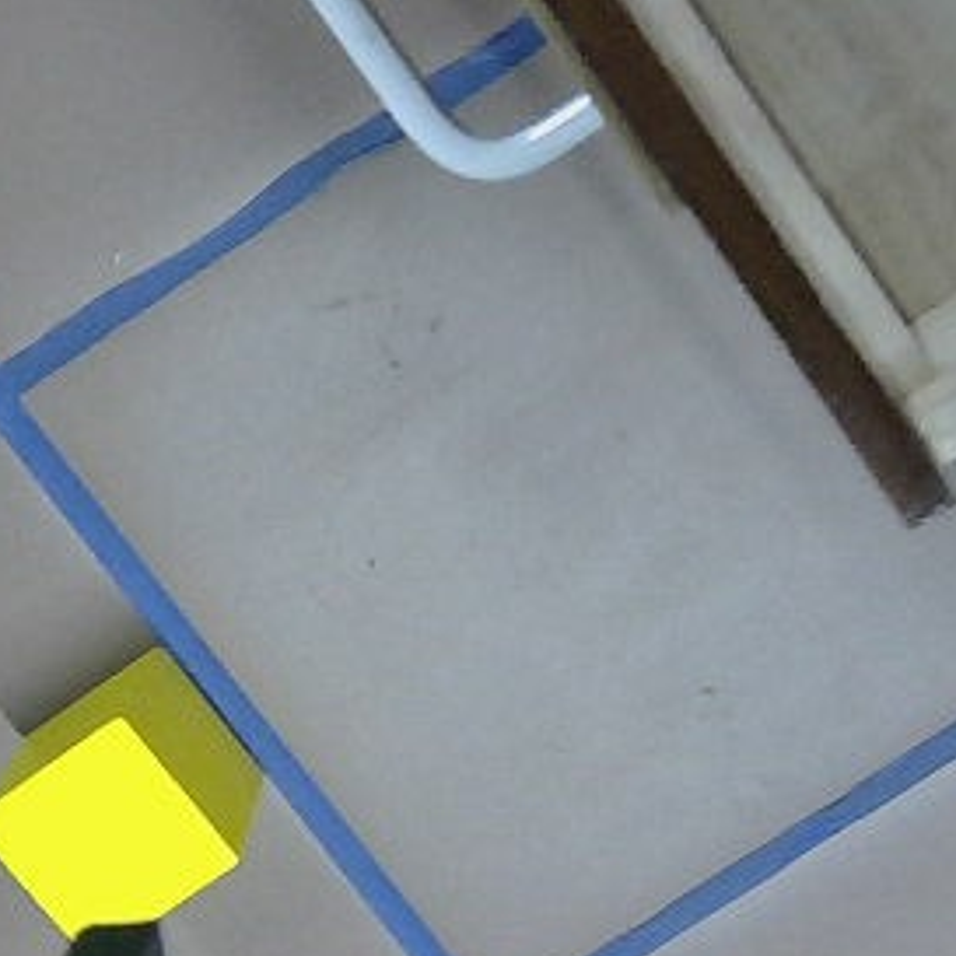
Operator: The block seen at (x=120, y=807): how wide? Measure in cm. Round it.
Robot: Roughly 6 cm.
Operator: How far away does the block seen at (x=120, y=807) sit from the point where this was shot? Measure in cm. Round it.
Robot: Roughly 41 cm.
